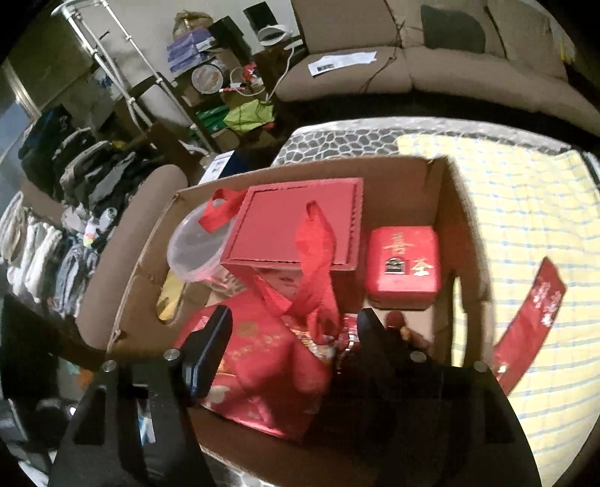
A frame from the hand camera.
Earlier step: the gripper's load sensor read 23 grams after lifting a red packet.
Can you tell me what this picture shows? A gripper reaches into a cardboard box holding several red packages, in a cluttered room with a sofa.
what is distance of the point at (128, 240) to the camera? 590 millimeters
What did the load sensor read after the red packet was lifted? 23 grams
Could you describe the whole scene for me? A cardboard box with red packages and a clear round container sits in the middle, with two dark gripper fingers reaching in from below. To the right is a yellow checked cloth with a red packet on it. Behind are a brown sofa and a pile of assorted items, and clothes are heaped on the left.
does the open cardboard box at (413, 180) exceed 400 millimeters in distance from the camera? no
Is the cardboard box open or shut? The cardboard box is open.
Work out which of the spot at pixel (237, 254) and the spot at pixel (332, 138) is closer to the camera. the spot at pixel (237, 254)
